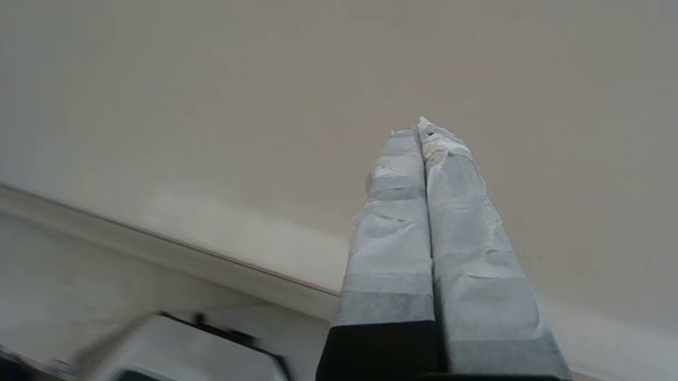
Operator: For the log: distance between the spot at pixel (113, 125) and the spot at pixel (207, 94), in inches? No need to be exact.
Robot: 2
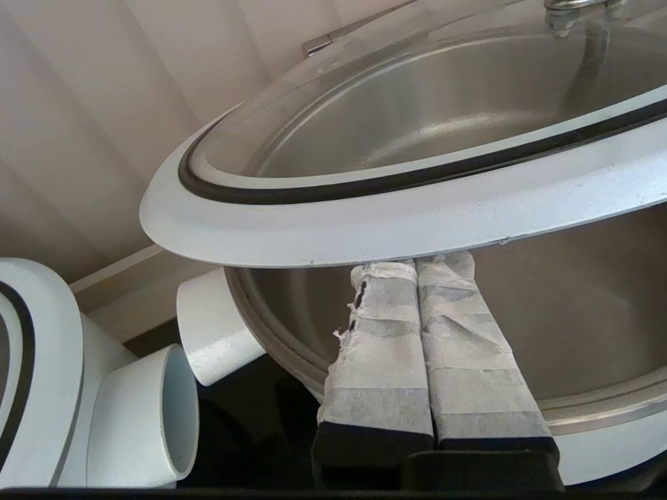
Operator: For the log: distance between the spot at pixel (566, 312) and the spot at pixel (92, 311), in inches? No need to be exact.
Robot: 17
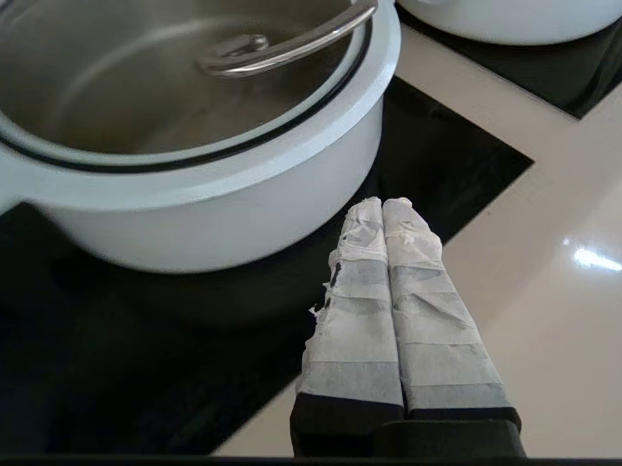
Operator: For the log: distance between the spot at pixel (596, 215) and the spot at pixel (508, 287), in inches? No need to be exact.
Robot: 5
